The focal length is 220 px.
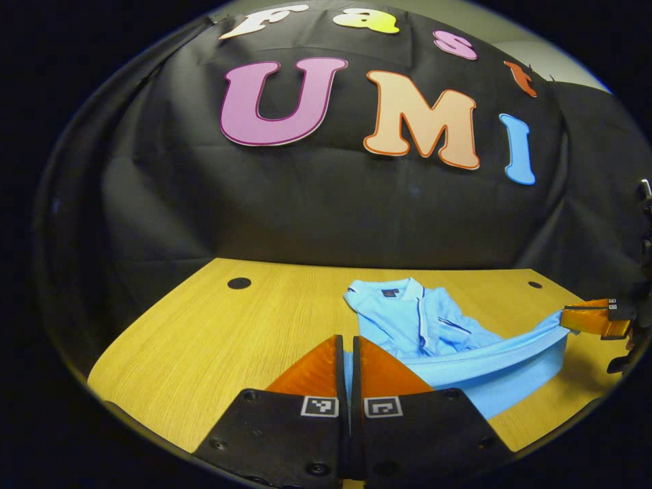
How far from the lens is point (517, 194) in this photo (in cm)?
47.2

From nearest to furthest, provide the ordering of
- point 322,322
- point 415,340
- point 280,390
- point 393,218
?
point 280,390 → point 415,340 → point 322,322 → point 393,218

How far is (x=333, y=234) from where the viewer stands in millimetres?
551

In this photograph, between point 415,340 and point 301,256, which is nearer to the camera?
point 415,340

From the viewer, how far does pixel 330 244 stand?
1.840ft

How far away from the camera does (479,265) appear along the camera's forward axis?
56.7 centimetres

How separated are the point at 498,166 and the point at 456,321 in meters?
0.524

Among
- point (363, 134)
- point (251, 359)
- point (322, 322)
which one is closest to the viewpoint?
point (251, 359)

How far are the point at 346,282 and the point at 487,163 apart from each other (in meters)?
0.555

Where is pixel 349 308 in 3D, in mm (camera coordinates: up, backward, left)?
(-139, -395, -43)

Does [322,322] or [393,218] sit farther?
[393,218]

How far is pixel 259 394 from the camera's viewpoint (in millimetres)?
66

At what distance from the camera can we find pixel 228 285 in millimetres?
430

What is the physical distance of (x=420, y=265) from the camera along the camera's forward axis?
57.4 cm

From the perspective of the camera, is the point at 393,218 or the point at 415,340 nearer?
the point at 415,340

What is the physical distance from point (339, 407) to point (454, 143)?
64.2 cm

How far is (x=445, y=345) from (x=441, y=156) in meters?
0.501

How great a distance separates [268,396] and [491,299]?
526 millimetres

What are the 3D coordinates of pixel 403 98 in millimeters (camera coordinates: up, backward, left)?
(436, -420, -187)

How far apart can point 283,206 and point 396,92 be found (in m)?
0.455

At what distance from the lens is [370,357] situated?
0.358ft

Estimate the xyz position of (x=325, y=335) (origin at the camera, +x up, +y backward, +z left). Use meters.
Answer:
(-0.157, -0.308, 0.003)

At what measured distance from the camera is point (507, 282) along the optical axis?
466mm
